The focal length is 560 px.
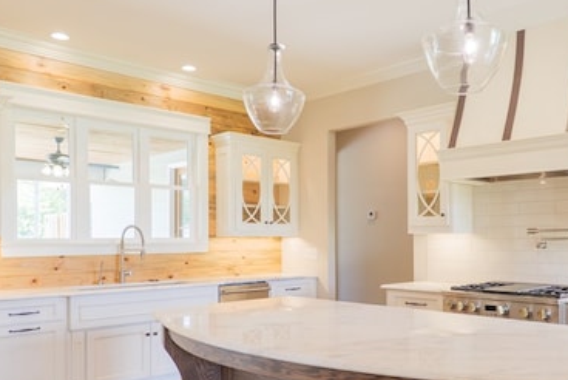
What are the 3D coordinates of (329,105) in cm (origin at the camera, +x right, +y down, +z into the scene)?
(48, -86, 586)

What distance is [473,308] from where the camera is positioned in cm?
377

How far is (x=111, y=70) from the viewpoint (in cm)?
519

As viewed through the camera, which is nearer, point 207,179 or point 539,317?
point 539,317

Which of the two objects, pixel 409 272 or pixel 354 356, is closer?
pixel 354 356

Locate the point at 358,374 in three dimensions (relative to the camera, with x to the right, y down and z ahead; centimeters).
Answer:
(23, 57, 168)

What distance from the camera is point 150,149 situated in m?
5.29

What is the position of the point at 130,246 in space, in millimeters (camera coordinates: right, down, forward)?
(-1332, 506, 5069)

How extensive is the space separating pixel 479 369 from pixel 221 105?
15.7ft

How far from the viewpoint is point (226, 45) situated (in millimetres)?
4737

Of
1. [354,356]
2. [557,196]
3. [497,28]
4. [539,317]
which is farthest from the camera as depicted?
[557,196]

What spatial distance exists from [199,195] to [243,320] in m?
3.09

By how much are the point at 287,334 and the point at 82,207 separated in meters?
3.20

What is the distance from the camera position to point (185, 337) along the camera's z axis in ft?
7.71

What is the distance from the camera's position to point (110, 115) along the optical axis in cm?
503

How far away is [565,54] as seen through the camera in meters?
3.68

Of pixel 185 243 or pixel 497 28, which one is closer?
pixel 497 28

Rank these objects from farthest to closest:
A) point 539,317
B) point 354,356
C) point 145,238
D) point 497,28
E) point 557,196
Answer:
point 145,238, point 557,196, point 539,317, point 497,28, point 354,356

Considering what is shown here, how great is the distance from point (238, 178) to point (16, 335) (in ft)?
7.78

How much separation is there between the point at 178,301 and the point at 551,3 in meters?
3.64

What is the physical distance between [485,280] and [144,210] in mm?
3026

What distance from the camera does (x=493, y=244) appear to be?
14.4 ft

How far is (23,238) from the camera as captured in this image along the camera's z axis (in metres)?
4.53
